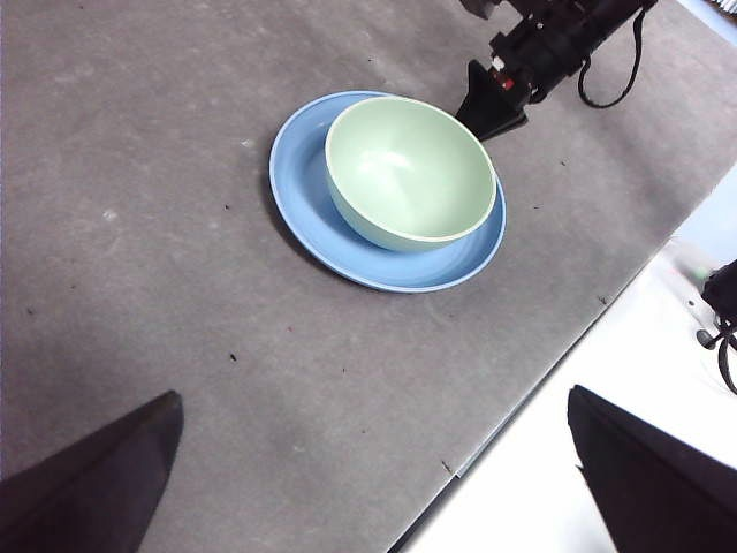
Operator: How far sideways must you move the gripper to be aligned with the plate at pixel x=302, y=191? (Unit: centimetres)
Robot: 6.2 centimeters left, more or less.
Operator: How far sideways must you move the gripper to be aligned with the bowl at pixel x=409, y=173? (Unit: centimetres)
Robot: 2.7 centimeters right, more or less.
Operator: Along the direction of approach, how far does the bowl at pixel x=409, y=173 lie ahead of the tips? (Unit: centimetres)
Robot: 36.2 centimeters along the approach axis.
Operator: Given the gripper's current pointing direction, how far ahead of the fingertips is the plate at pixel x=302, y=191? (Unit: centimetres)
Robot: Approximately 31.5 centimeters.
